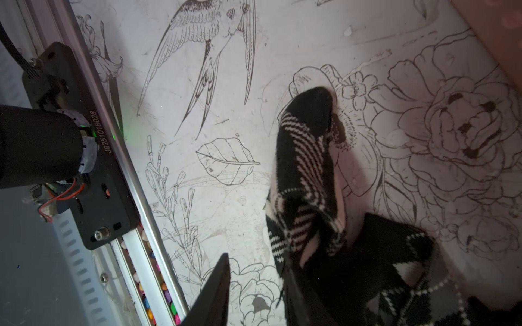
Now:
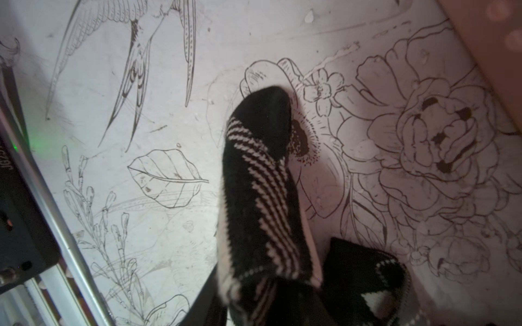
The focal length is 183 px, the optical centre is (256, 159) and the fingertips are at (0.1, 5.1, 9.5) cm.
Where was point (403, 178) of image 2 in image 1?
[432, 163]
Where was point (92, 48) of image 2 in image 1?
[175, 61]
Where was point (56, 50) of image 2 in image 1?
[148, 64]
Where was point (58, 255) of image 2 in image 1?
[138, 221]
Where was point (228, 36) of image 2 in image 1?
[281, 49]
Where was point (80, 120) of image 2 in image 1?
[162, 115]
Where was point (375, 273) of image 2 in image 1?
[406, 244]
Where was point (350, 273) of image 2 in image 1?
[382, 244]
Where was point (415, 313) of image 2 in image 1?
[443, 278]
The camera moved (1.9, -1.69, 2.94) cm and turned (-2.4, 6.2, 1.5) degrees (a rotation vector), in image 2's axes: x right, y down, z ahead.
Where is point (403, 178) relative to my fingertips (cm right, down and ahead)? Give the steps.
Same point in image 1: (432, 163)
Lens distortion: small
Corrected for the turn = (432, 163) rotated by (2.4, -6.2, -1.5) degrees = (397, 151)
Shift in y = 151 - 178 = -27 px
Pixels from centre = 151 - 159 = -8 px
Depth = (focal length · move down - pixels from centre · move ahead) / shift = (183 · (-1.69) - (-8) · 2.94) / (-27) = (-309.27 - (-23.52)) / (-27) = -285.75 / (-27) = 10.6 cm
Right of the camera = (x - centre x) · depth / focal length = (403 - 256) · 10.6 / 183 = 8.5 cm
Down from the camera = (y - centre y) · depth / focal length = (178 - 159) · 10.6 / 183 = 1.1 cm
Offset = (right, down, depth) - fingertips = (8.5, 1.1, 10.6) - (0.1, 5.1, 9.5) = (8.4, -4.0, 1.1) cm
Between the fingers? no
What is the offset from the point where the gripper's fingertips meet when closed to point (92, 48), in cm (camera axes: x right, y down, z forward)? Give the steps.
Same point in image 1: (175, 61)
Lens distortion: small
Corrected for the turn = (175, 61) rotated by (2.4, -6.2, -1.5) degrees = (145, 47)
Shift in x = 145 - 92 = 53 px
Pixels from centre = 145 - 256 = -111 px
Depth = (focal length · move right - pixels from centre · move ahead) / shift = (183 · 1.9 - (-111) · 2.94) / 53 = (347.7 - (-326.34)) / 53 = 674.04 / 53 = 12.7 cm
Right of the camera ≈ -11.4 cm
Down from the camera ≈ -7.2 cm
Offset = (right, down, depth) - fingertips = (-11.4, -7.2, 12.7) - (0.1, 5.1, 9.5) = (-11.5, -12.3, 3.2) cm
Between the fingers? no
